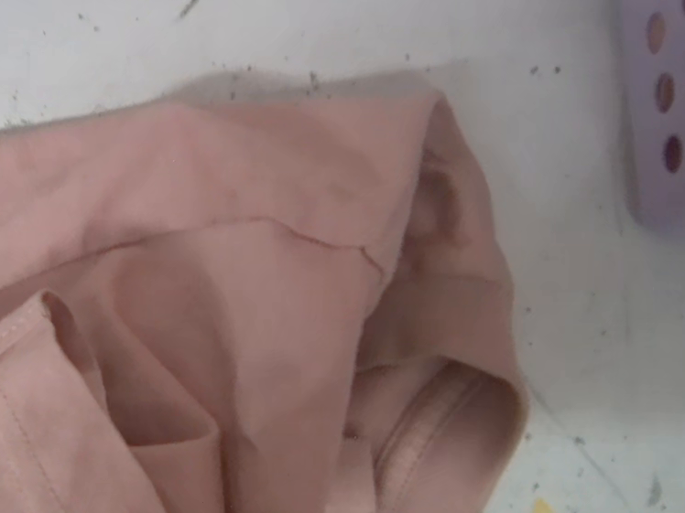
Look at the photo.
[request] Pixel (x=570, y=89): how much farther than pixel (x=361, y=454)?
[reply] 3.6 cm
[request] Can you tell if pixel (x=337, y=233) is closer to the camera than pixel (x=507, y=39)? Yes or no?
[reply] yes
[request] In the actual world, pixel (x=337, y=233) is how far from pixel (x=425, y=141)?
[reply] 3.5 cm
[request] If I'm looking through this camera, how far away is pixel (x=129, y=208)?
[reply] 19.1 cm
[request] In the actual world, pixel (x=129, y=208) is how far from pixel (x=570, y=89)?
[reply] 13.2 cm
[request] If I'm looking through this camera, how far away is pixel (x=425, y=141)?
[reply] 19.5 cm
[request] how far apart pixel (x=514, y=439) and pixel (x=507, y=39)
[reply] 11.0 cm
